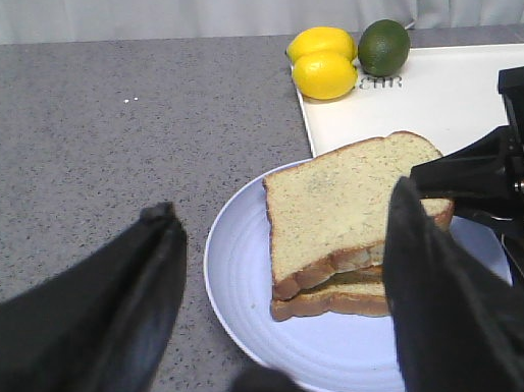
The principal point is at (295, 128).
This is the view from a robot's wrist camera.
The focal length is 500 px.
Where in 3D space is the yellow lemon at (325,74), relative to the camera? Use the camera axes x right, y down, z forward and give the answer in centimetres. (3.5, -6.2, 57.7)
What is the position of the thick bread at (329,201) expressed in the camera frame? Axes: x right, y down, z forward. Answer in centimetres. (2.6, 5.4, 37.2)
